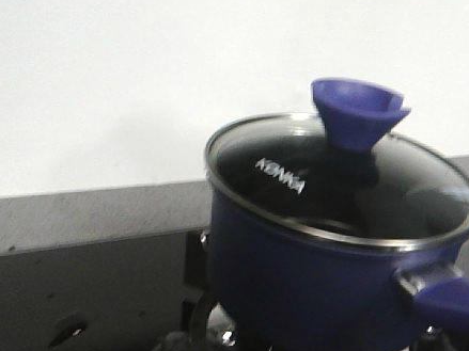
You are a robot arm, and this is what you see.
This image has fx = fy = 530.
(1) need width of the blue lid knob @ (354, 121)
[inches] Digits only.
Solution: 1.7
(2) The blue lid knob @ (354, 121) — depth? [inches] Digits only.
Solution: 10.8
